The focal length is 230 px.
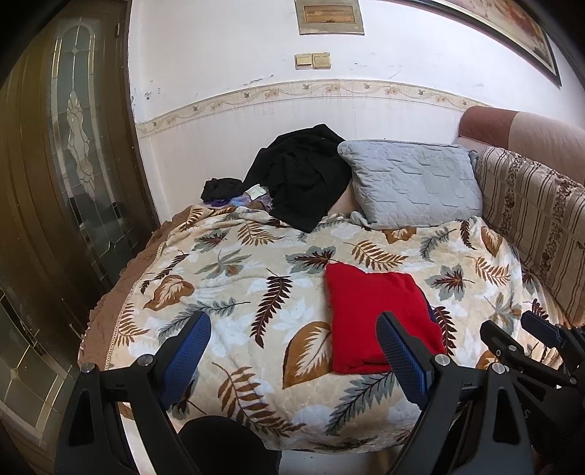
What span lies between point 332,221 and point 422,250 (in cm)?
33.6

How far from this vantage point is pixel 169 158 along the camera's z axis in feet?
3.63

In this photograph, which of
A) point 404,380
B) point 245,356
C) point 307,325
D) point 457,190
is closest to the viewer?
point 404,380

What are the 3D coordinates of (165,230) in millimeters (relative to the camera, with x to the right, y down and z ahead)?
(-504, -87, 794)

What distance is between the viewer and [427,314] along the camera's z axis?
1.106ft

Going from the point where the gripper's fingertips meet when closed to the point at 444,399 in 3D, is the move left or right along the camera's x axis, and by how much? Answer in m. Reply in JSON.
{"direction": "right", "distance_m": 0.051}

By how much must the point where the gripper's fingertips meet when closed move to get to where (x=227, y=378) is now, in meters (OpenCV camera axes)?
(-0.111, 0.183, 0.200)

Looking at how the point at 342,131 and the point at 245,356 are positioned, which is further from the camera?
the point at 342,131

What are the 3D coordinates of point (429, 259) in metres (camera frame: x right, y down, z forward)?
(0.398, 0.022, 0.563)

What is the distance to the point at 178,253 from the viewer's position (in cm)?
69.5

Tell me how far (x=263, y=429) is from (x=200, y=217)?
779 millimetres

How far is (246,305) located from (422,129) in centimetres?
116.0

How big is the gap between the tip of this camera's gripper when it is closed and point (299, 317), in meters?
0.33

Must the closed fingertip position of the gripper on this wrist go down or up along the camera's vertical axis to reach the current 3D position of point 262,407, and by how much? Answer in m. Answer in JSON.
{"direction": "down", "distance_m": 0.215}

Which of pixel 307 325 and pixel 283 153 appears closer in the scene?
pixel 307 325

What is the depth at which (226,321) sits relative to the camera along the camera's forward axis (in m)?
0.44

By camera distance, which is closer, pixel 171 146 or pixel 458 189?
pixel 458 189

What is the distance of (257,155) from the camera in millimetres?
973

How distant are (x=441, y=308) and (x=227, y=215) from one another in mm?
783

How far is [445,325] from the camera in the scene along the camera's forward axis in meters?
0.37

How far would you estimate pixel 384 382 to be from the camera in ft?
0.99

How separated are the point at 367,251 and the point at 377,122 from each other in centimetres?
72.9

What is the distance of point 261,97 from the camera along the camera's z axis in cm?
90.8

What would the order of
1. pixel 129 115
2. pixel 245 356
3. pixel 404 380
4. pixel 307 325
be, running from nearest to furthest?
pixel 404 380
pixel 245 356
pixel 307 325
pixel 129 115

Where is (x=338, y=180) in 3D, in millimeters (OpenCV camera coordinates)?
(175, -267, 802)

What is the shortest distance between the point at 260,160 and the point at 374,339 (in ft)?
2.92

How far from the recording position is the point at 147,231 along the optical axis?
1158mm
